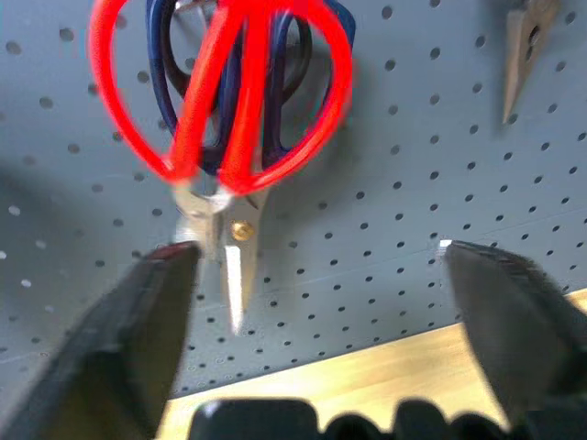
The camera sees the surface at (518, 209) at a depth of 25 cm.
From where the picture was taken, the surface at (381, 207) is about 23 cm away.
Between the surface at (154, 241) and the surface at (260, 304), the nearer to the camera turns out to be the surface at (154, 241).
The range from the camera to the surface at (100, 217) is 21 cm.
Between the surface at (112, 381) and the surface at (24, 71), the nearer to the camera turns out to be the surface at (112, 381).
